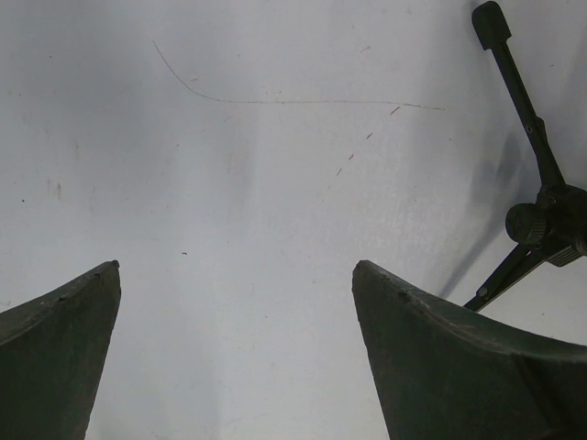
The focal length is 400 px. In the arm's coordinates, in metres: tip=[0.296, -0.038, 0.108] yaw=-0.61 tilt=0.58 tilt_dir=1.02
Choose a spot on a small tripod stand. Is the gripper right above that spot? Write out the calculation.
Small tripod stand: pixel (559, 229)
Where the gripper would land: (244, 206)
Error right in the image ≈ 0.163 m
Error up in the image ≈ -0.002 m
Image right, in the arm's axes = (cos(yaw), sin(yaw)) = (cos(-0.61), sin(-0.61)) = (0.820, -0.573)
Image up, in the arm's axes = (-sin(yaw), cos(yaw)) = (0.573, 0.820)
Move = error right × image right + error up × image up = 0.163 × (0.820, -0.573) + (-0.002) × (0.573, 0.820) = (0.133, -0.095) m
Target = tip + move = (0.296, -0.038) + (0.133, -0.095) = (0.429, -0.133) m
Length of the move = √(0.133² + (-0.095)²) = 0.163 m
Lined up (within 0.02 m)? 0.163 ≥ 0.02, so no
